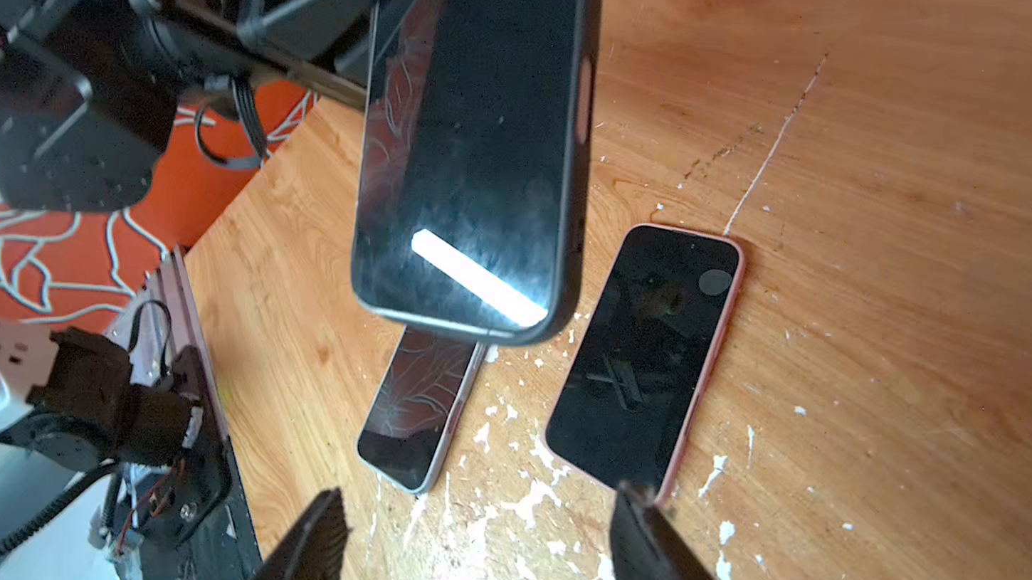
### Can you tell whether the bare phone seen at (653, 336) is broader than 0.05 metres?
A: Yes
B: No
A: Yes

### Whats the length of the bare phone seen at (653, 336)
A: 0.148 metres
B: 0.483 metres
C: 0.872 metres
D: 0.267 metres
A: 0.148 metres

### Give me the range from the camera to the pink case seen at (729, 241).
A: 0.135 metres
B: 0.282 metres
B: 0.282 metres

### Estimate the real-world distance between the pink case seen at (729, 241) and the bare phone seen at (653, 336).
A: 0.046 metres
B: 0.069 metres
B: 0.069 metres

